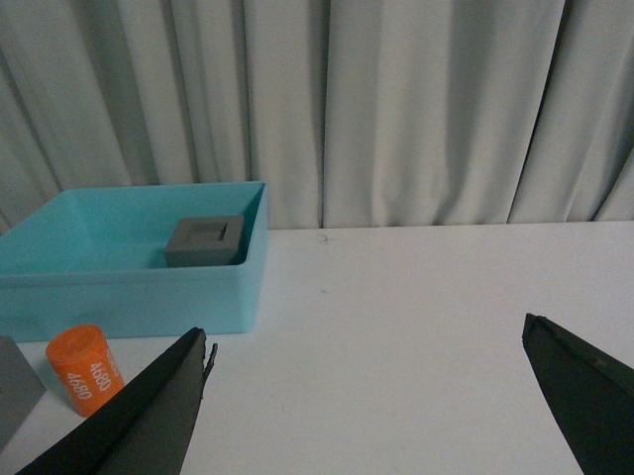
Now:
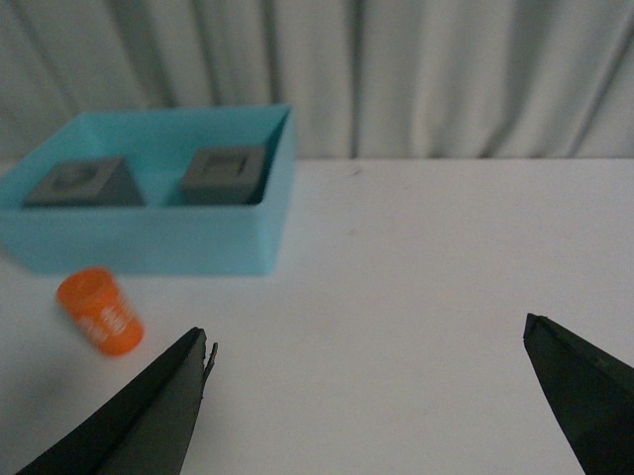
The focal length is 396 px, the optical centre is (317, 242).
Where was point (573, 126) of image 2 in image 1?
[506, 196]
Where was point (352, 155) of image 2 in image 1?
[319, 226]
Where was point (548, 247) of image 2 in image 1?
[497, 299]
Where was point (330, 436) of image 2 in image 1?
out of view
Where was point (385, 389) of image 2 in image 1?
[363, 430]
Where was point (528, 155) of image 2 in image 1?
[472, 222]
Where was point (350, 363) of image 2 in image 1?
[329, 409]
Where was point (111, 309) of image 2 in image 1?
[98, 366]
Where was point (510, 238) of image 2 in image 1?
[464, 292]
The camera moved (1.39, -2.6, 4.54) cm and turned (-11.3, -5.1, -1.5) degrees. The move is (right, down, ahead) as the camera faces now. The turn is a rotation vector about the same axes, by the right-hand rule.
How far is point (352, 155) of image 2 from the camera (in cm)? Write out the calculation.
Match in image 1: (319, 226)
Lens distortion: small
With the camera's turn undone = (319, 226) rotated by (11.3, 5.1, 1.5) degrees = (357, 146)
Disparity in y = 146 - 155 = -9 px, too small to triangulate
Estimated depth ≈ 63.5 cm
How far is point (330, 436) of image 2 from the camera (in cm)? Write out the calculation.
Match in image 1: out of view, so can't triangulate
Estimated depth ≈ 31.8 cm
